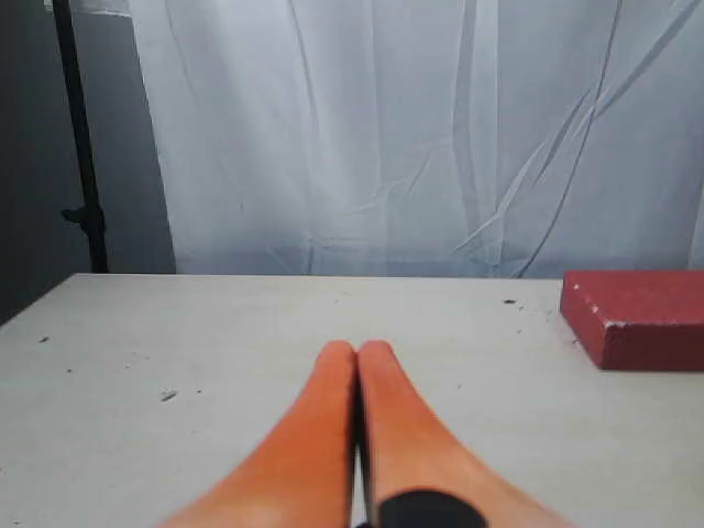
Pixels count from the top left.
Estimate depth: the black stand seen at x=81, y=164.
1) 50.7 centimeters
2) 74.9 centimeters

2

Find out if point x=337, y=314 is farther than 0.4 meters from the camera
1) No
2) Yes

2

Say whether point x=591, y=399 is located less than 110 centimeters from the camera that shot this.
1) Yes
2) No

1

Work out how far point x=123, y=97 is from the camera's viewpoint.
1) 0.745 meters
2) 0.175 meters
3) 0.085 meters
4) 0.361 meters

1

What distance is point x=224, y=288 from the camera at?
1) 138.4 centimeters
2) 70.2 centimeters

2

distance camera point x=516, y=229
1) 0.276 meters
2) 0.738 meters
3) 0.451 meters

2

